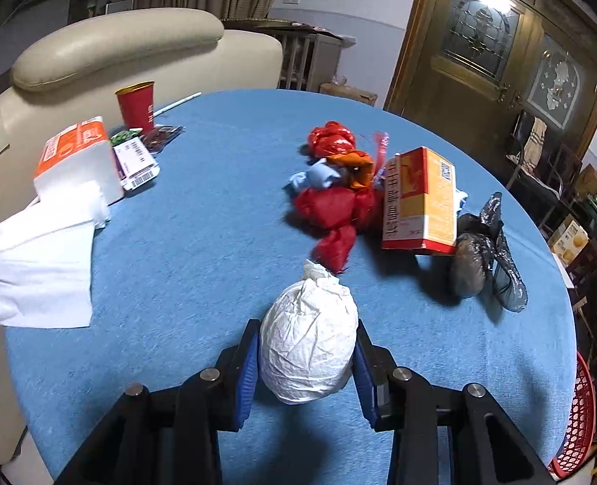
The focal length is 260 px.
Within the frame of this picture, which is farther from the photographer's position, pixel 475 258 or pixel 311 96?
pixel 311 96

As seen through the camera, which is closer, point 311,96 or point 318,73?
point 311,96

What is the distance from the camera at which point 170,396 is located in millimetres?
64

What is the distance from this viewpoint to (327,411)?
0.392 feet

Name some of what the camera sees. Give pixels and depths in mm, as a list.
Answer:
- white bag [307,342]: 87 mm
- box [421,199]: 170 mm
- red bags [336,212]: 203 mm
- counter [203,233]: 201 mm

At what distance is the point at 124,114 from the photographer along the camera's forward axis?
0.297m

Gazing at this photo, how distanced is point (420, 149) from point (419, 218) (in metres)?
0.057

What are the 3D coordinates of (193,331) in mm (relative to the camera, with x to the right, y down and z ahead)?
(-65, 54, 142)

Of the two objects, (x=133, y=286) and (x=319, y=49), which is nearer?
(x=133, y=286)

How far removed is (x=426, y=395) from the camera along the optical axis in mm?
60

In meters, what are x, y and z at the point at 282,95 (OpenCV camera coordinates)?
(-0.041, -0.365, 0.558)

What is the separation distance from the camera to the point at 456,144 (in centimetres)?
208.1

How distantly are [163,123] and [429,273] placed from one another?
458 mm

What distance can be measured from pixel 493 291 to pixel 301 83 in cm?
203.7

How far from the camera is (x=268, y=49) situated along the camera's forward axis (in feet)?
2.211

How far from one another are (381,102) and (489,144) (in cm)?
117.2

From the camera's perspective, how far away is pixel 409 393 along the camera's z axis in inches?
2.44

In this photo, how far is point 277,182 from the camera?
266 millimetres
